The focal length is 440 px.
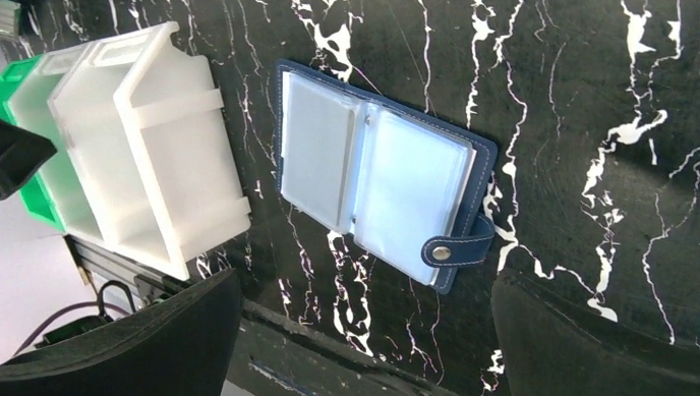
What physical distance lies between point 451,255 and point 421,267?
0.124 ft

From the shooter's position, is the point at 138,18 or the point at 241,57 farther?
the point at 138,18

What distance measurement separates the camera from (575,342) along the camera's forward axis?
0.085 metres

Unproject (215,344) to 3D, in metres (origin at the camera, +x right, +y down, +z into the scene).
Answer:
(-0.037, 0.040, 0.121)

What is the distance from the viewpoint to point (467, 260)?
23.6 cm

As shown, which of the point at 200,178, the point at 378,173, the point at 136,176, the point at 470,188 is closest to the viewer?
the point at 470,188

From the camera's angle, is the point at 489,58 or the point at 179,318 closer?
the point at 179,318

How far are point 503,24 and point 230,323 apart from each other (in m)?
0.172

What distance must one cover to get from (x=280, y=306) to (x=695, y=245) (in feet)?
1.093

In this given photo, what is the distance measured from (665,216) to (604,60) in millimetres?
73

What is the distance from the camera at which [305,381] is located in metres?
0.448

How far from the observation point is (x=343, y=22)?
0.258m

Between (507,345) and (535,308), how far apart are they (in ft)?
0.093

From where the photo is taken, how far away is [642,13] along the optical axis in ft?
0.548

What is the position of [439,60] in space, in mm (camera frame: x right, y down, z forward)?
(46, -70, 228)

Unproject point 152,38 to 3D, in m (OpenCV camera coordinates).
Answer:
(-0.135, -0.109, 0.313)

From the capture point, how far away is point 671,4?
0.161 m

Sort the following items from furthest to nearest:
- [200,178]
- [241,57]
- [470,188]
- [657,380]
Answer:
[200,178] → [241,57] → [470,188] → [657,380]

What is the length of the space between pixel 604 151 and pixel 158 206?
28.7cm

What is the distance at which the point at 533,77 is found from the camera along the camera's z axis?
201 mm

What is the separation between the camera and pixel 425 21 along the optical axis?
0.739 feet

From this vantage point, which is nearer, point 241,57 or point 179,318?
point 179,318

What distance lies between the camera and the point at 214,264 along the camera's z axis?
1.551 ft
